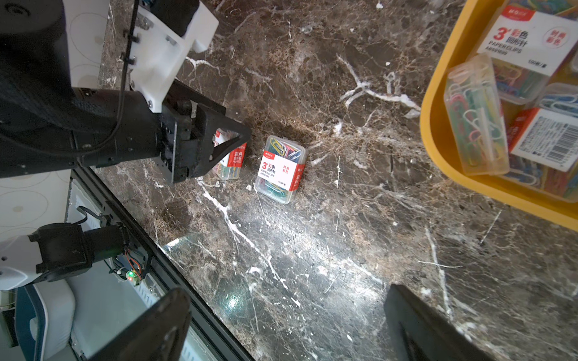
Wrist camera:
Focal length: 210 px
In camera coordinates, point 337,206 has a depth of 25 centimeters.
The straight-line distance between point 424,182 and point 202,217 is 33 centimeters.
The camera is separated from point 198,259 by 37 centimeters.
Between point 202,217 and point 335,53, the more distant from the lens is point 202,217.
